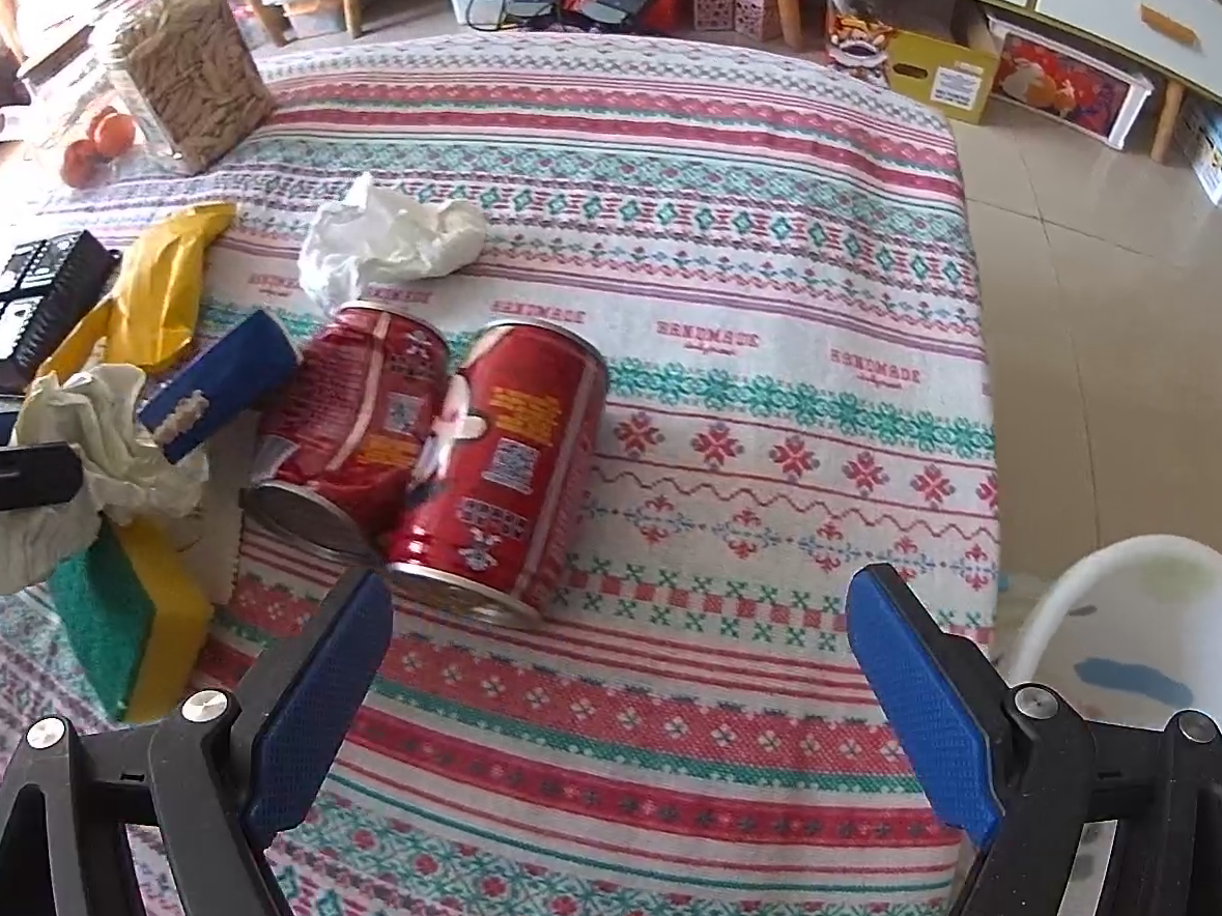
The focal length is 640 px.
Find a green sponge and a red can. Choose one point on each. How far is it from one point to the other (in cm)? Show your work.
Green sponge: at (130, 609), depth ≈ 14.9 cm
Red can: at (481, 539), depth ≈ 16.1 cm
Gap across the image ≈ 12.2 cm
Depth gap = 16.1 - 14.9 = 1.2 cm
Distance = √(gap across the image² + depth gap²) = √(12.2² + 1.2²) = 12.3 cm
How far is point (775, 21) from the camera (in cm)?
93.9
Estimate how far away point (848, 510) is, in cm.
21.2
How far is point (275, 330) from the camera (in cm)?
18.1
